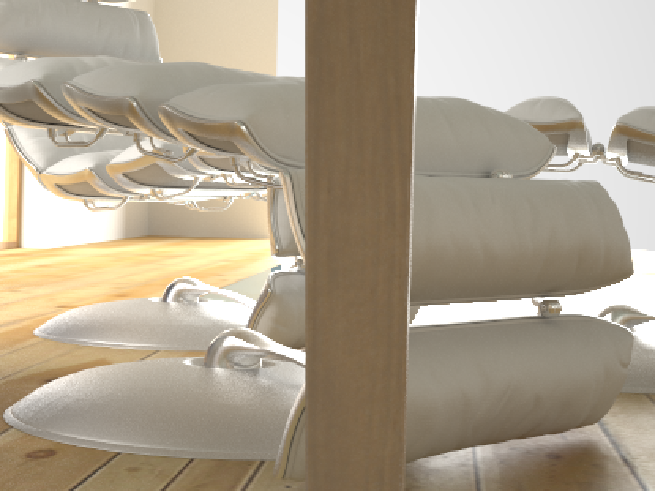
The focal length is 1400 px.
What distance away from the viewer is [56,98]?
1.55 m

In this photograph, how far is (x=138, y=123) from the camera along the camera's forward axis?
146 cm

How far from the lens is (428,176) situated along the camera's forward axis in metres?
1.57

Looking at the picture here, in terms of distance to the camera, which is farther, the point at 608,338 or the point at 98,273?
the point at 98,273

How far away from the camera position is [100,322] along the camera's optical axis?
2504 mm

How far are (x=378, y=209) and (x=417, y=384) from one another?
36.7 inches

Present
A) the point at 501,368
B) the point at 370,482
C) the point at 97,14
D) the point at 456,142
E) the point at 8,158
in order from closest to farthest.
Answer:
the point at 370,482 → the point at 501,368 → the point at 456,142 → the point at 97,14 → the point at 8,158

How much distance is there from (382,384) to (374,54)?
0.10m

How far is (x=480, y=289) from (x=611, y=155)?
76 cm

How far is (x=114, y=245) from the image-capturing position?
666cm

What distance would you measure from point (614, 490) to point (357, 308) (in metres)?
1.02

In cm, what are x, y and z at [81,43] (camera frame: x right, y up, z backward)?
(-50, 41, -279)

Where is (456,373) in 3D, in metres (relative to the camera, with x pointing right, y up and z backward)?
(0.13, -0.12, -1.41)

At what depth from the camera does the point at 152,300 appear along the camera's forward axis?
2.65m

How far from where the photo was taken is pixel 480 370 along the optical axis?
1442 millimetres

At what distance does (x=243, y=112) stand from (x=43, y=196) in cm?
490

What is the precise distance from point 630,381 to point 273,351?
2.23 feet

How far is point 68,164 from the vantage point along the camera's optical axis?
8.11 feet

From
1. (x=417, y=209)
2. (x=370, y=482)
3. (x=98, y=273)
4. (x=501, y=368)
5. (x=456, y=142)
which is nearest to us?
(x=370, y=482)

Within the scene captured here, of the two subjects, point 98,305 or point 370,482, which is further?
point 98,305

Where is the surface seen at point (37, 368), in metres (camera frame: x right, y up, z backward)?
(-0.44, -0.19, -2.12)

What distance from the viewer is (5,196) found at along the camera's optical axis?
5965 mm

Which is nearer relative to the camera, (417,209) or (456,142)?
(417,209)
